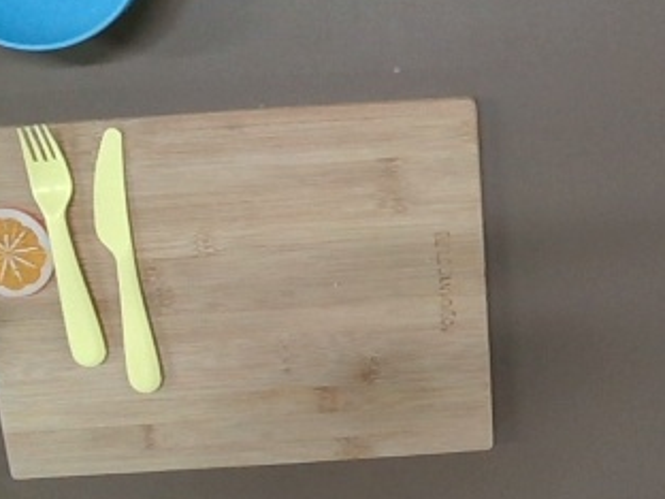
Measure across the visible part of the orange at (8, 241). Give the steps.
True span ≈ 5.6 cm
Endpoints: (8, 210), (8, 295)
Apparent span = 295 - 210 = 85 px
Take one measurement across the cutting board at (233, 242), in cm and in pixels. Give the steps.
True span ≈ 23.6 cm
Endpoints: (226, 113), (246, 463)
Apparent span = sqrt((246 - 226)^2 + (463 - 113)^2) = 351 px
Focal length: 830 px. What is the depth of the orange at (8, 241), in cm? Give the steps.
Depth = focal length * true span / apparent span = 830 * 5.6 / 85 = 54.7 cm
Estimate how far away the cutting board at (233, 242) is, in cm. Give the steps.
Depth = focal length * true span / apparent span = 830 * 23.6 / 351 = 55.8 cm
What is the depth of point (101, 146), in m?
0.516
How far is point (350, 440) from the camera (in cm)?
56.2
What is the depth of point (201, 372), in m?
0.549
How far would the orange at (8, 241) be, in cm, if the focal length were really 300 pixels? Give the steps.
Depth = focal length * true span / apparent span = 300 * 5.6 / 85 = 19.8 cm
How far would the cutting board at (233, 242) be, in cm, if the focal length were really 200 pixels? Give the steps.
Depth = focal length * true span / apparent span = 200 * 23.6 / 351 = 13.4 cm
